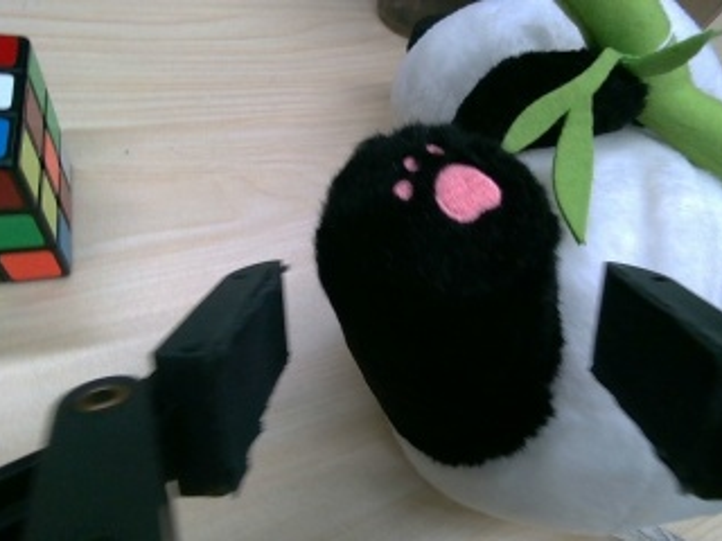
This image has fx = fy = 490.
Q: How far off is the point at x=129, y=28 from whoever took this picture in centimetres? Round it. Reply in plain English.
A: The distance from the camera to the point at x=129, y=28 comes out to 26 centimeters.
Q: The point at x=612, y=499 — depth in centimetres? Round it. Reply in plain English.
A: The point at x=612, y=499 is at a depth of 12 centimeters.
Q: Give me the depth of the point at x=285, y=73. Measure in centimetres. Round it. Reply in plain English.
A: The depth at the point at x=285, y=73 is 27 centimeters.
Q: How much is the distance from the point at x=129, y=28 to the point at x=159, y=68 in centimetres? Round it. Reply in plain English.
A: The point at x=159, y=68 lies at a distance from the point at x=129, y=28 of about 3 centimeters.
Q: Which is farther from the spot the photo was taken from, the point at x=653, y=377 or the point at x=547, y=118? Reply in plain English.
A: From the camera's viewpoint, the farther of the point at x=653, y=377 and the point at x=547, y=118 is the point at x=547, y=118.
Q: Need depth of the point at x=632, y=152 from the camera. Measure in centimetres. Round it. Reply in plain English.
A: The point at x=632, y=152 appears at a camera distance of 13 centimeters.
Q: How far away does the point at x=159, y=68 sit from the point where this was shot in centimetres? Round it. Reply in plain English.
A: The point at x=159, y=68 appears at a camera distance of 25 centimeters.
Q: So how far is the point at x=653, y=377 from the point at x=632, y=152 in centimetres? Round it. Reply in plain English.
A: The distance of the point at x=653, y=377 from the point at x=632, y=152 is about 8 centimeters.
